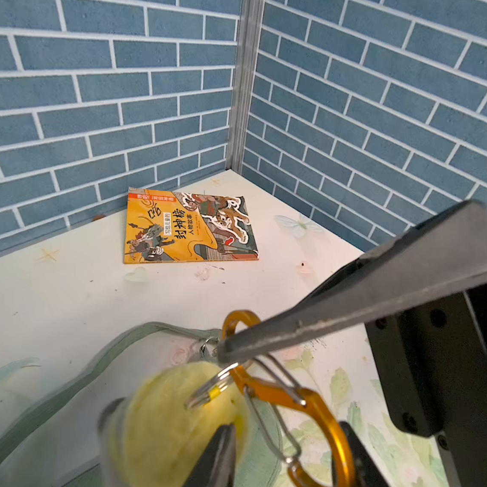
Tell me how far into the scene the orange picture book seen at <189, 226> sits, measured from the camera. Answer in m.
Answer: 0.538 m
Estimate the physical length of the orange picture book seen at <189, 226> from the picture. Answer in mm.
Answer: 225 mm
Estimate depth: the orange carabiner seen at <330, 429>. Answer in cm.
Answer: 7.7 cm
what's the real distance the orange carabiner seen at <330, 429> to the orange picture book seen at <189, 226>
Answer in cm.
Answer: 51.0 cm
